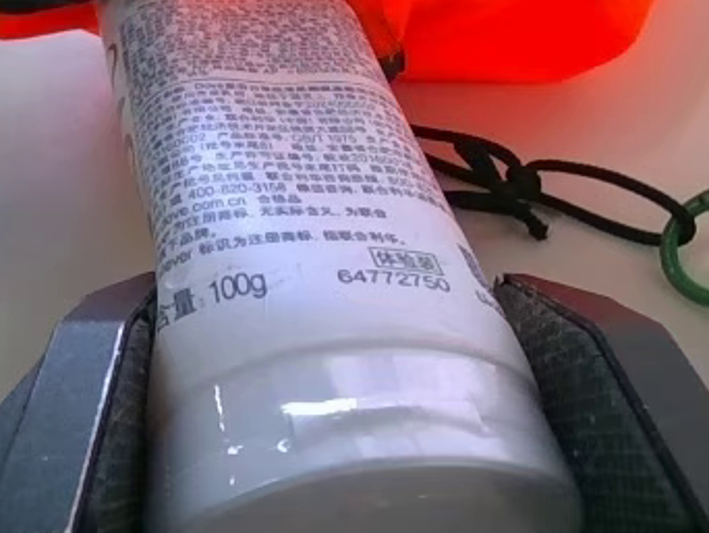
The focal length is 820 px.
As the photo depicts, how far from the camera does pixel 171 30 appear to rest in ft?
0.422

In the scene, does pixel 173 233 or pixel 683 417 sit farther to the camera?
pixel 173 233

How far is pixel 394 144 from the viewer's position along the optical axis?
0.112 meters

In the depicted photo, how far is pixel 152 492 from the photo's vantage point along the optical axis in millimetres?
70

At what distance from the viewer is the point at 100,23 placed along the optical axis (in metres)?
0.140

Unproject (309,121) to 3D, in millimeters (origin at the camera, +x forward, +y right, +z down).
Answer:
(110, -6, -20)

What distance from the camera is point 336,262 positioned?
83mm

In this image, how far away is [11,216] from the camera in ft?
0.534

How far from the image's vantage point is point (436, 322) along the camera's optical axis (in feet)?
0.258

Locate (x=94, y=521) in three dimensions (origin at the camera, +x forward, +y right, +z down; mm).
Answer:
(60, -19, 19)

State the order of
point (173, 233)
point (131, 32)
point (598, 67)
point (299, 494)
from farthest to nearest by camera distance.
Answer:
point (598, 67) > point (131, 32) > point (173, 233) > point (299, 494)

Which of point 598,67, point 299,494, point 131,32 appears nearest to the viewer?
point 299,494

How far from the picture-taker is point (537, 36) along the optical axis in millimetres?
185

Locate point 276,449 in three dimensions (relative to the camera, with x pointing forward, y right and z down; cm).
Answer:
(6.6, -0.6, 1.5)

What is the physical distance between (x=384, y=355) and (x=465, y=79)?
0.433ft

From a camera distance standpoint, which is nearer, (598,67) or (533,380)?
(533,380)

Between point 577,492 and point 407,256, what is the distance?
2.8 cm

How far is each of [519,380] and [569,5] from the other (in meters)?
0.123

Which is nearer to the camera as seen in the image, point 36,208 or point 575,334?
point 575,334

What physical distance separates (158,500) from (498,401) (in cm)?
3.1

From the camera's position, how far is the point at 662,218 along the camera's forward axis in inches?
6.56

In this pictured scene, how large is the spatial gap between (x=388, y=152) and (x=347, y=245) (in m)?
0.027
